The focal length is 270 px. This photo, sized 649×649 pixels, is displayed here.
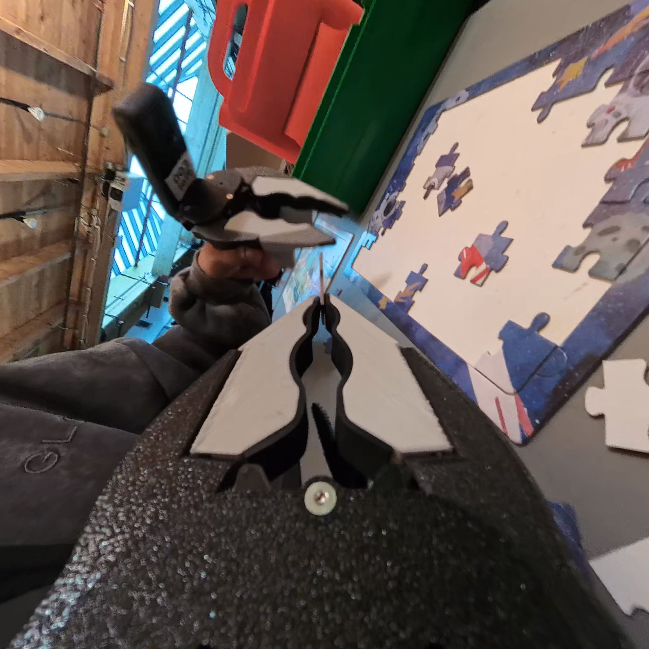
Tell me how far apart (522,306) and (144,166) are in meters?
0.294

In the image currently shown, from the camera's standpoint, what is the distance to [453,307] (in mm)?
184

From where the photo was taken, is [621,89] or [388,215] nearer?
[621,89]

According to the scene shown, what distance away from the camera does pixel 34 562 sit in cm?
20.6

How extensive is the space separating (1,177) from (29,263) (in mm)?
1365

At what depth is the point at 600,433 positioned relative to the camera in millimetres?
100

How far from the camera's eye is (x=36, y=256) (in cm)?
386.2

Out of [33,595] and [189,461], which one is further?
[33,595]

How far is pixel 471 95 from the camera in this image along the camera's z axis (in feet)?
0.814

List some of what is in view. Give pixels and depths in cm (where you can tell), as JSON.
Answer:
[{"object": "grey table", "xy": [579, 491], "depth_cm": 10.0}, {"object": "window", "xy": [168, 70]}]

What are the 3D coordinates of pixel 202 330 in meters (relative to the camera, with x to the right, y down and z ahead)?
(-0.182, 0.009, 0.406)

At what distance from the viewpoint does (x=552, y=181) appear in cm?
15.2

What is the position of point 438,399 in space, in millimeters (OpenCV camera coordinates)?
(32, 21, 76)

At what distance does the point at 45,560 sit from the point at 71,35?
548.8 cm

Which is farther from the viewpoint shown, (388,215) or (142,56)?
(142,56)

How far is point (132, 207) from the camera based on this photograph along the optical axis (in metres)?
4.382

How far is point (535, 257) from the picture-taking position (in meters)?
0.146

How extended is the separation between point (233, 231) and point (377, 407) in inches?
8.66
